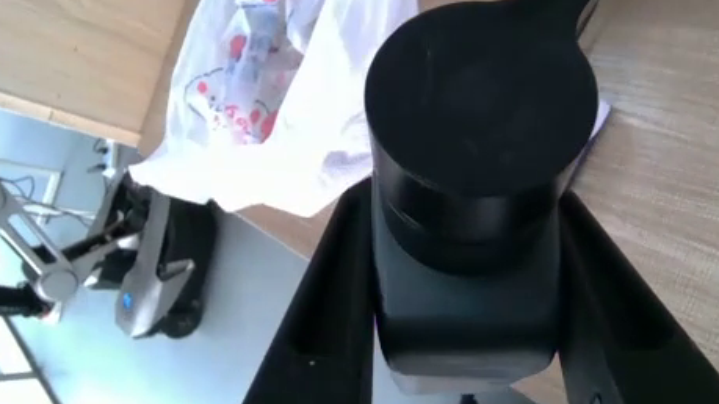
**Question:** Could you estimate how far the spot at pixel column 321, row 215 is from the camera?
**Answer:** Maybe 49.2 cm.

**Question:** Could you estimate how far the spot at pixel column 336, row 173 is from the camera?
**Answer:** Maybe 45.1 cm.

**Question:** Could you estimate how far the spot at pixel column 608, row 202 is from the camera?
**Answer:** Maybe 31.9 cm.

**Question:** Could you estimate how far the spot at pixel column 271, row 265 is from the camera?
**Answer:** Maybe 157.2 cm.

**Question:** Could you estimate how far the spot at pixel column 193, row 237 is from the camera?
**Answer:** Maybe 171.0 cm.

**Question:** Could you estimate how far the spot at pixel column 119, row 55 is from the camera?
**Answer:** Maybe 73.4 cm.

